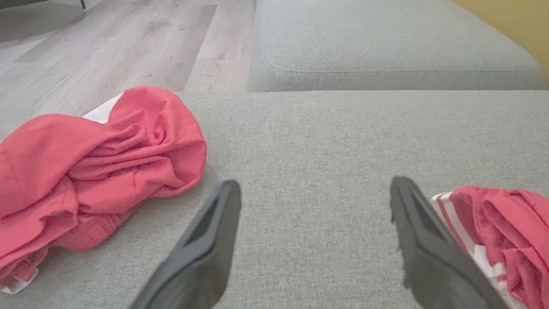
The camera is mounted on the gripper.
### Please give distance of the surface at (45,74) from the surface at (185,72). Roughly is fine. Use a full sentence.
The surface at (45,74) and the surface at (185,72) are 527 millimetres apart.

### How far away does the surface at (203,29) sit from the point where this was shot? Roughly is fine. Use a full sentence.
The camera depth at the surface at (203,29) is 1972 millimetres.

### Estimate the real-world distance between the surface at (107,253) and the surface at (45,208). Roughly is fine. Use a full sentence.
The straight-line distance between the surface at (107,253) and the surface at (45,208) is 52 millimetres.

